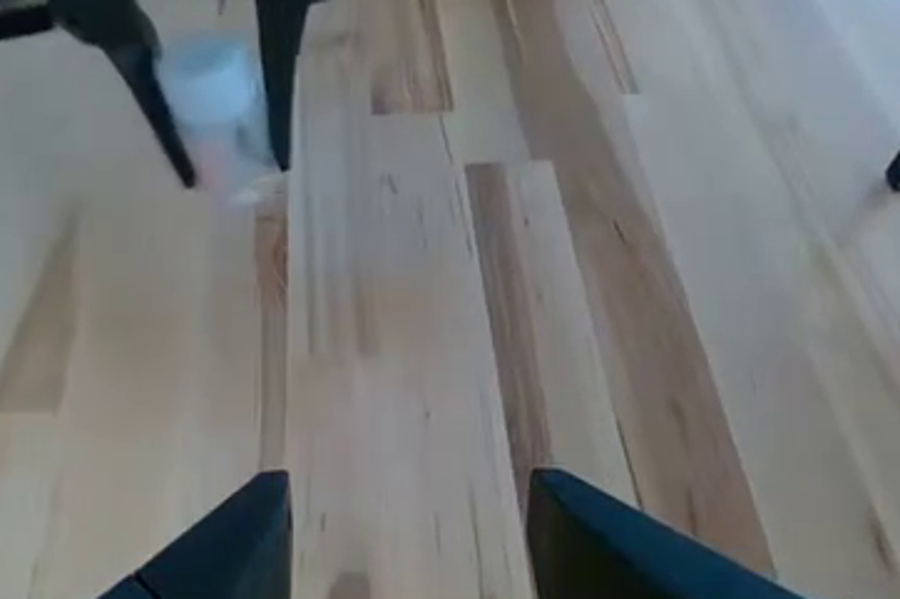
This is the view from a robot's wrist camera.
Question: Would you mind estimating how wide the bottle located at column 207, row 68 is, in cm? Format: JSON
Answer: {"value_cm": 3.2}

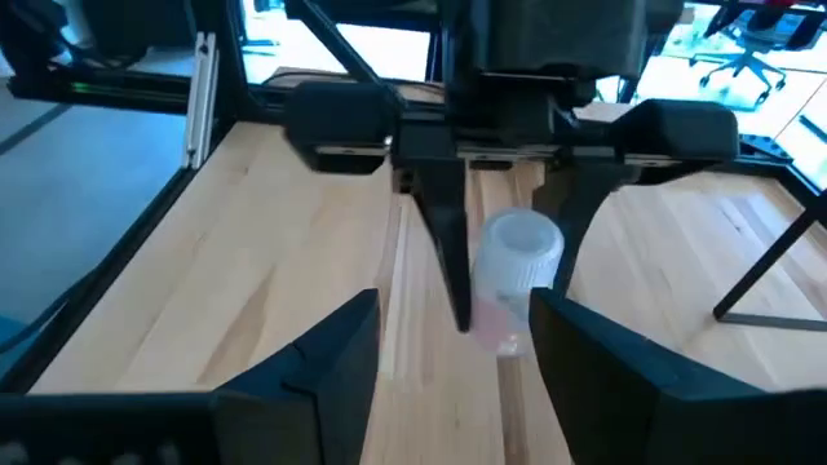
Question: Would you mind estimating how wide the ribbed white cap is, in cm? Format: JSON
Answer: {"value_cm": 3.2}

